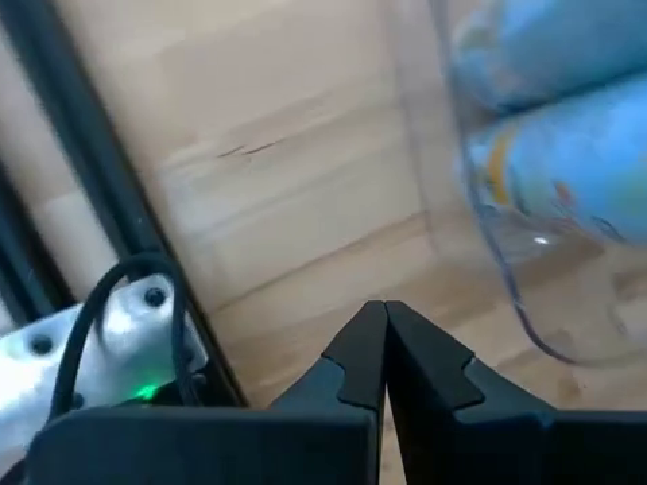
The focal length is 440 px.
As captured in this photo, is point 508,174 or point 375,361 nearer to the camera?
point 375,361

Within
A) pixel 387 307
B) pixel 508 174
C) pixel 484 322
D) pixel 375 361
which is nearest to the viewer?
pixel 375 361

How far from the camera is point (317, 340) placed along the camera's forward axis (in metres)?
0.24

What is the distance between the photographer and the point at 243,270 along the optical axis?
0.754ft

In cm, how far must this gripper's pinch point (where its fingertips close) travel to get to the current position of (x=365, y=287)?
12.6

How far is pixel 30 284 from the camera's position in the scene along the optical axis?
0.21 metres

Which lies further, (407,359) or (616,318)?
(616,318)

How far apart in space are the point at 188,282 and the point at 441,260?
0.440 ft

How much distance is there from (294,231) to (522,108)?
0.12 metres

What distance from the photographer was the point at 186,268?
228 mm

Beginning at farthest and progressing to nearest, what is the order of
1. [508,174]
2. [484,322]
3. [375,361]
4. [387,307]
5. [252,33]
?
[484,322] > [252,33] > [508,174] > [387,307] > [375,361]

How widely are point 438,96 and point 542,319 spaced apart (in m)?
0.14

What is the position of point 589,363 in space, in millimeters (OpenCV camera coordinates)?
(158, 72, 249)

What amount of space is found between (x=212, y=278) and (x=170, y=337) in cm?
3.6

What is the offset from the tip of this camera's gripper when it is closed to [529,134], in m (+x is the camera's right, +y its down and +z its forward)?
(0.069, -0.065, 0.068)

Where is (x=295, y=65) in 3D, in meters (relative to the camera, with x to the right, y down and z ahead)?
(-0.013, -0.087, 0.215)

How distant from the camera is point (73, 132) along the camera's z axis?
20.2 cm

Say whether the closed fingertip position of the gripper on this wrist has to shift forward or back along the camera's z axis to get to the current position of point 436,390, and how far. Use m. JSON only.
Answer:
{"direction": "back", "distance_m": 0.045}

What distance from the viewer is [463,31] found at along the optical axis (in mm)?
216

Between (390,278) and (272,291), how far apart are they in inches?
2.48

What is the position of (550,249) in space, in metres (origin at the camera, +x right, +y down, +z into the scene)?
(0.127, 0.004, 0.237)

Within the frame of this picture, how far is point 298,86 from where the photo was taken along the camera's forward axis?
0.22 metres

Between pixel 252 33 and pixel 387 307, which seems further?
pixel 252 33

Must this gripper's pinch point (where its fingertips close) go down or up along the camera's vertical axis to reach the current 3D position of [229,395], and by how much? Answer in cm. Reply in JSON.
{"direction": "down", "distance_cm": 5.4}

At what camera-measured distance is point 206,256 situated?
22.8cm

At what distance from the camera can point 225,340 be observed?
0.23 m

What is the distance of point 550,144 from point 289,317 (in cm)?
15.0
